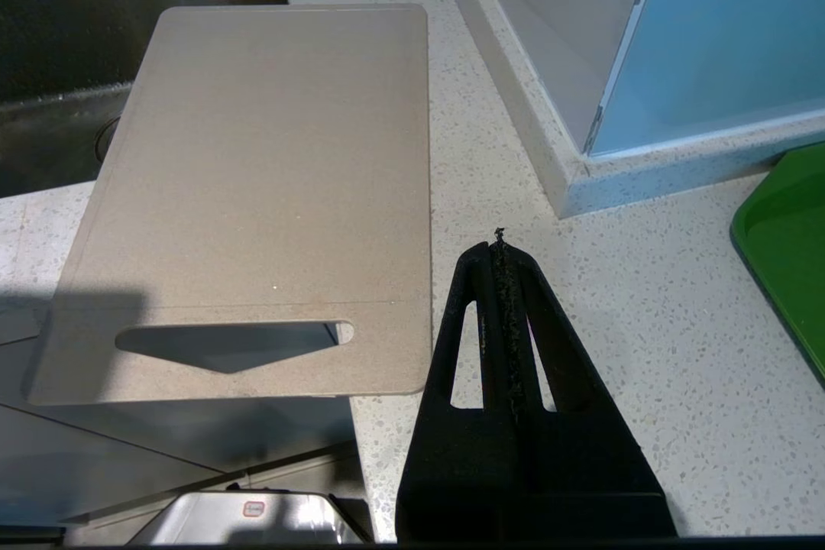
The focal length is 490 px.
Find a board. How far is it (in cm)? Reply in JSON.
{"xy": [263, 176], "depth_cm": 37.7}
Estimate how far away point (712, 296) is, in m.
0.328
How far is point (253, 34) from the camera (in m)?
0.456
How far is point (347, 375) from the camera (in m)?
0.305
